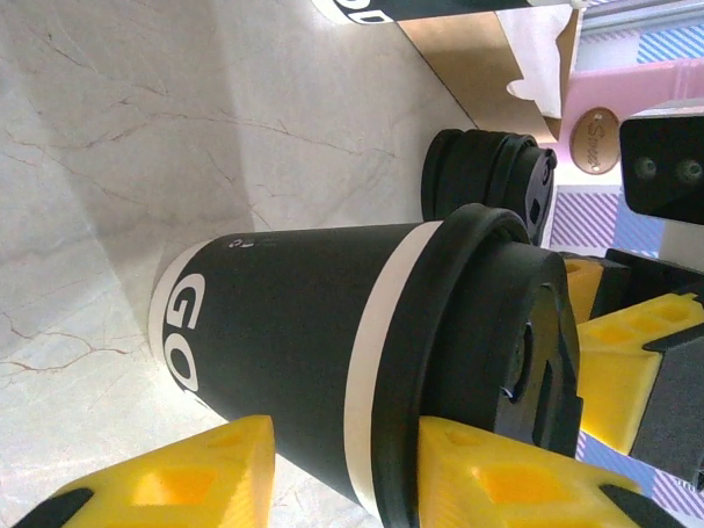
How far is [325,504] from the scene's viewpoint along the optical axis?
0.854 feet

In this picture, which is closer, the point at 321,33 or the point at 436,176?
the point at 321,33

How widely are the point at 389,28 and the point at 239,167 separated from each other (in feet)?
0.472

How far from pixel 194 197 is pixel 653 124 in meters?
0.176

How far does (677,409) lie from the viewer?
140mm

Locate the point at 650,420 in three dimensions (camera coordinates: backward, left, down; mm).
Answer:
(-138, -90, 47)

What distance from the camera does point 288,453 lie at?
0.371 feet

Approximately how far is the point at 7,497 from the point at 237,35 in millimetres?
173

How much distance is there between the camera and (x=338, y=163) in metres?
0.239

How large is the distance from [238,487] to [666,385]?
5.16 inches

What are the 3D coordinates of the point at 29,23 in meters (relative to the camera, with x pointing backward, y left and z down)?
(-0.119, 0.087, -0.065)

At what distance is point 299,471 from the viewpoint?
0.781ft

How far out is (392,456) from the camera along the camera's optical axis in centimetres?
8.6

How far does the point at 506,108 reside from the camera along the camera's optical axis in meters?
0.345

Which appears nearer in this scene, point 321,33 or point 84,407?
point 84,407

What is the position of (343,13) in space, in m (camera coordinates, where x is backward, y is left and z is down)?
(-0.209, 0.004, -0.115)

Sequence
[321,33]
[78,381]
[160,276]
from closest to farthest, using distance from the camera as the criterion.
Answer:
[78,381] < [160,276] < [321,33]

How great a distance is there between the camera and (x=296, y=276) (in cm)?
11.6

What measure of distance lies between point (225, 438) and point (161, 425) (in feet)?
0.337

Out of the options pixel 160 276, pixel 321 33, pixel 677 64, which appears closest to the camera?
pixel 160 276

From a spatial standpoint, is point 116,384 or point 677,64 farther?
point 677,64

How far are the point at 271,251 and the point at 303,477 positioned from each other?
0.161m

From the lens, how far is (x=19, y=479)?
0.127 m
